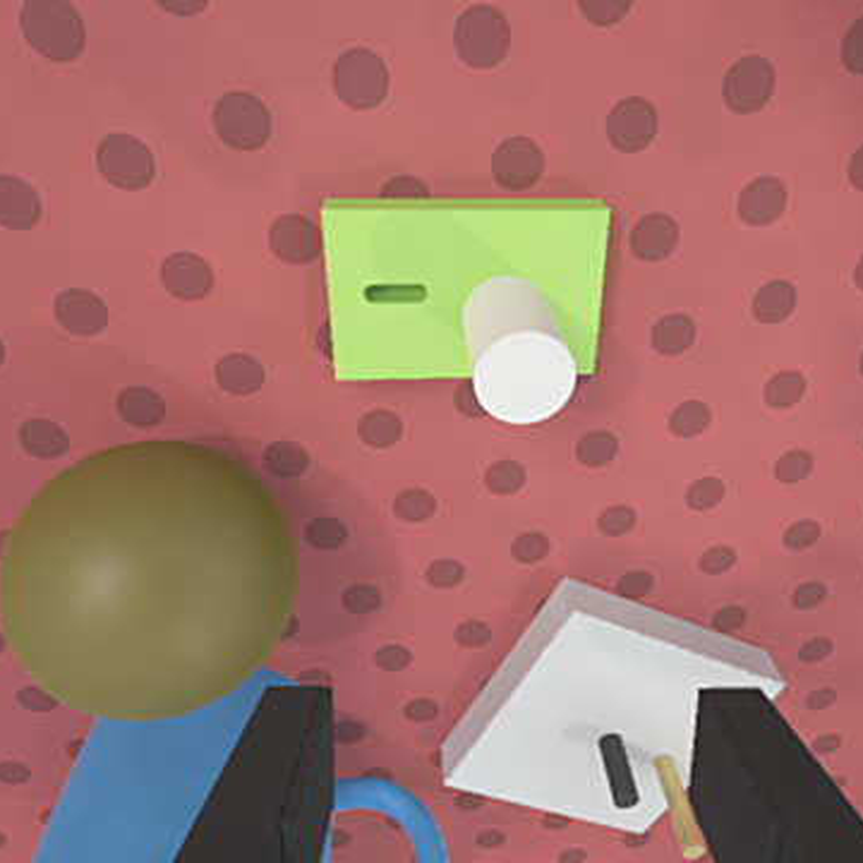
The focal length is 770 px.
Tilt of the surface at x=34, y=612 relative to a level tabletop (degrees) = 37
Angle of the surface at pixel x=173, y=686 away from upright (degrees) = 68
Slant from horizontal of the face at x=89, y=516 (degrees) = 64
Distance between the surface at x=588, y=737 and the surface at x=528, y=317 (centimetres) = 17.5
